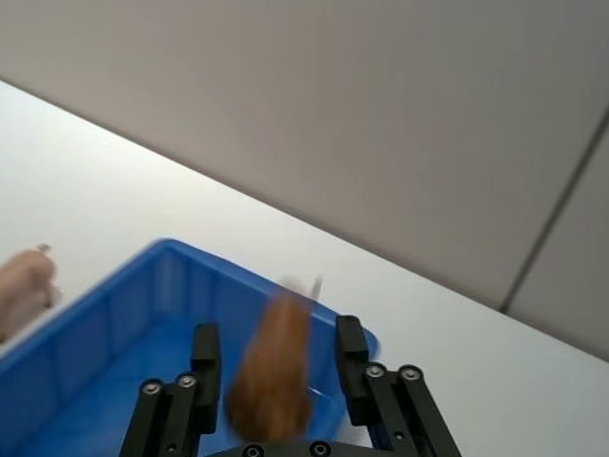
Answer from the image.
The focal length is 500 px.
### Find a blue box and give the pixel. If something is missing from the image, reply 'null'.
<113, 288>

